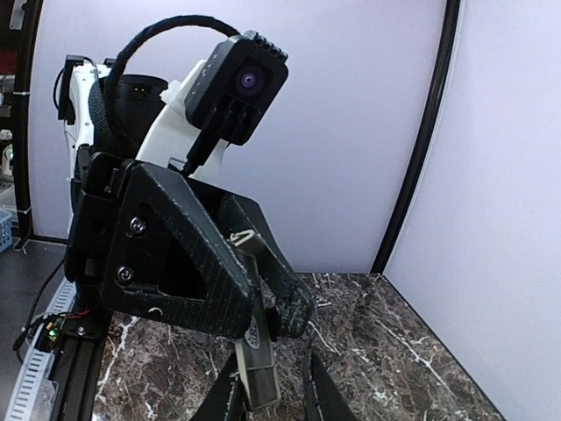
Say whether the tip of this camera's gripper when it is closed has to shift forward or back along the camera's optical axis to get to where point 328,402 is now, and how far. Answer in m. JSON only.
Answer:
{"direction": "back", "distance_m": 0.031}

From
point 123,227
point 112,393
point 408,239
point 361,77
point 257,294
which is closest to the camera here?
point 257,294

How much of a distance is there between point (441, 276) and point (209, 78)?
0.752 meters

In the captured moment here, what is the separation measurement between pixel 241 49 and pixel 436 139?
78.7cm

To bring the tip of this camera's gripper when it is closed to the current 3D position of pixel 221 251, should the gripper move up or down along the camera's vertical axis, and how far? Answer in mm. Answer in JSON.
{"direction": "up", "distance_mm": 40}

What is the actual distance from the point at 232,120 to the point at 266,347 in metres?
0.101

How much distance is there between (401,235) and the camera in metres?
0.848

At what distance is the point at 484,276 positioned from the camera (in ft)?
1.801

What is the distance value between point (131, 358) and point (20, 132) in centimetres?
53.9

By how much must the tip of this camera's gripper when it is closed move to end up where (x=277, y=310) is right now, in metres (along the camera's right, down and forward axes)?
(0.001, -0.022, -0.006)

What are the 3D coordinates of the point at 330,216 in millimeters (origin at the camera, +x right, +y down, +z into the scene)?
(156, 13, 805)

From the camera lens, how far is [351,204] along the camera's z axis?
809mm

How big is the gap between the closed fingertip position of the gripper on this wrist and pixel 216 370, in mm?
407

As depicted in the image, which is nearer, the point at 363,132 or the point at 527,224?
the point at 527,224

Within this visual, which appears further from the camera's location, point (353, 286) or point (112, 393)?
point (353, 286)

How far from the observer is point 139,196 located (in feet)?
0.362

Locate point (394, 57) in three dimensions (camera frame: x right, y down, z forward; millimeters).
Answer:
(318, -399, 666)

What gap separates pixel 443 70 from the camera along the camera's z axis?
2.249 feet

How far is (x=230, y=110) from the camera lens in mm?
136

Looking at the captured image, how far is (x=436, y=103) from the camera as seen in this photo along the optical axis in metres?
0.721

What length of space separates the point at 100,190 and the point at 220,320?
8.3cm

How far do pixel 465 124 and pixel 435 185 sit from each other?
18.7cm

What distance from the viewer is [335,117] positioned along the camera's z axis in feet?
2.285

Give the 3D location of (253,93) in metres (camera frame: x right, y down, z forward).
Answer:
(-0.009, -0.057, 0.138)

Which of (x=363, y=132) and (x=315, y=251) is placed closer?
(x=363, y=132)

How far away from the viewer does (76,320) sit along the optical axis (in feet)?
1.393

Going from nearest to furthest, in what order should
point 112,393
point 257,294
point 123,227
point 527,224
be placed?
1. point 257,294
2. point 123,227
3. point 112,393
4. point 527,224
